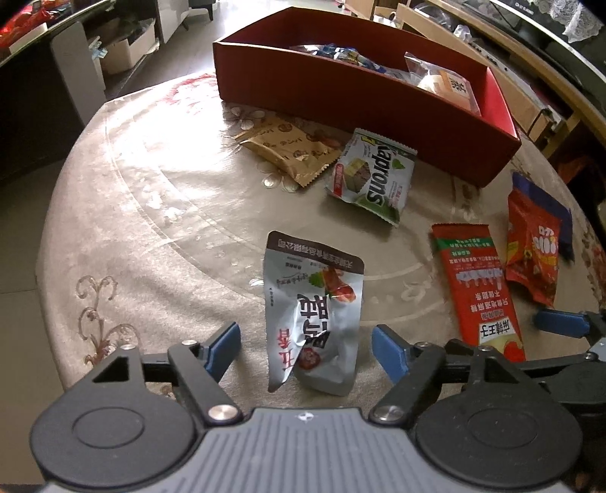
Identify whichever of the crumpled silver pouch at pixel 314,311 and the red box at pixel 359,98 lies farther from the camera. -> The red box
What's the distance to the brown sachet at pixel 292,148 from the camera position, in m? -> 0.208 m
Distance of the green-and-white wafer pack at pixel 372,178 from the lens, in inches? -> 7.6 in
